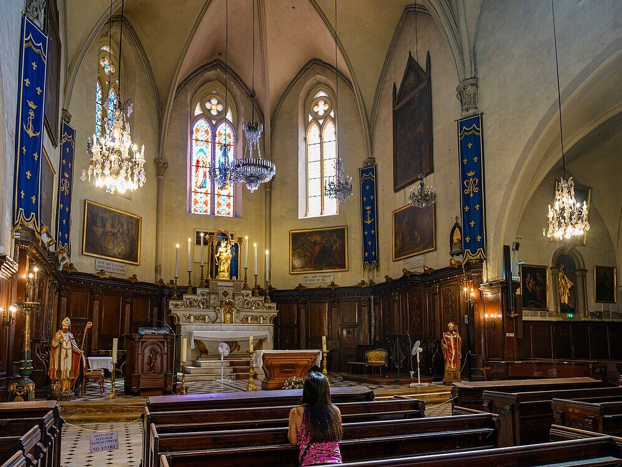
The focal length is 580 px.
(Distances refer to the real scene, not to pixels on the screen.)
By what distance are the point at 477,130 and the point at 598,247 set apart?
20.8 feet

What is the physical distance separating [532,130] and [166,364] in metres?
9.91

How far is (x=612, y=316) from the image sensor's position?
1775cm

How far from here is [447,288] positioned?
1596cm

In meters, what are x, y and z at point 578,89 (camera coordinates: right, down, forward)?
(5.90, -3.18, 12.74)

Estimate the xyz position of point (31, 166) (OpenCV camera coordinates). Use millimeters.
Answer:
(-5127, -1231, 10530)

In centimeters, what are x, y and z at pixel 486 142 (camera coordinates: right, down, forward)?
(463, -240, 1523)

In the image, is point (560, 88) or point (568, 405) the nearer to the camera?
point (568, 405)

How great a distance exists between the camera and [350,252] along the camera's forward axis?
20.8 meters

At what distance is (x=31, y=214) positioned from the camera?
1055 centimetres

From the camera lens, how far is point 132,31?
64.1 feet

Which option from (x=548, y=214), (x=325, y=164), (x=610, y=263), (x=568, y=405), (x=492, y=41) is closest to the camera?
(x=568, y=405)

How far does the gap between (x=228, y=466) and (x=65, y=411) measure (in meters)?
7.46

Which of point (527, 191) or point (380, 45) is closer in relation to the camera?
point (527, 191)

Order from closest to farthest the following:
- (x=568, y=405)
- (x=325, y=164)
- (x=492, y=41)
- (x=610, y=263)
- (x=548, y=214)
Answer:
(x=568, y=405)
(x=548, y=214)
(x=492, y=41)
(x=610, y=263)
(x=325, y=164)

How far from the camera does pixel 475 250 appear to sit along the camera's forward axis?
48.9ft

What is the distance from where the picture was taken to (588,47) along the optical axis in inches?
489

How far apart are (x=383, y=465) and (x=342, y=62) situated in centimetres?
1974

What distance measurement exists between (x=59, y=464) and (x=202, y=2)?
16761mm

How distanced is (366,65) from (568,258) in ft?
31.0

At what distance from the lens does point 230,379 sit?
16.0 metres

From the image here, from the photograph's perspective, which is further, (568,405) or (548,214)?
(548,214)

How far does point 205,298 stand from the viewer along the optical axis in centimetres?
1905
